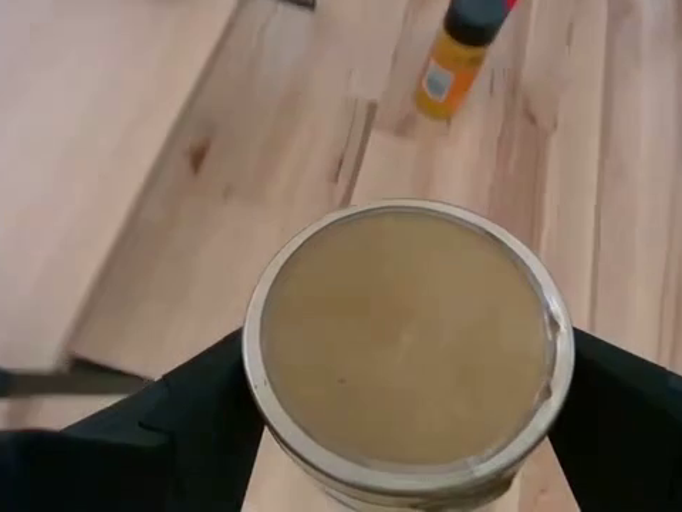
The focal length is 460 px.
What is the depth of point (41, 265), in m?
0.204
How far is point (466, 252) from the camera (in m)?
0.091
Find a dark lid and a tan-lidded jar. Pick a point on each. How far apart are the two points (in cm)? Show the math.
Dark lid: pixel (476, 29), depth ≈ 34.3 cm
Tan-lidded jar: pixel (409, 354), depth ≈ 8.0 cm
Difference in the image plane ≈ 20.7 cm
Depth difference = 34.3 − 8.0 = 26.3 cm
Straight-line distance = √(difference in the image plane² + depth difference²) = √(20.7² + 26.3²) = 33.5 cm
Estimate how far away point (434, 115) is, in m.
0.437
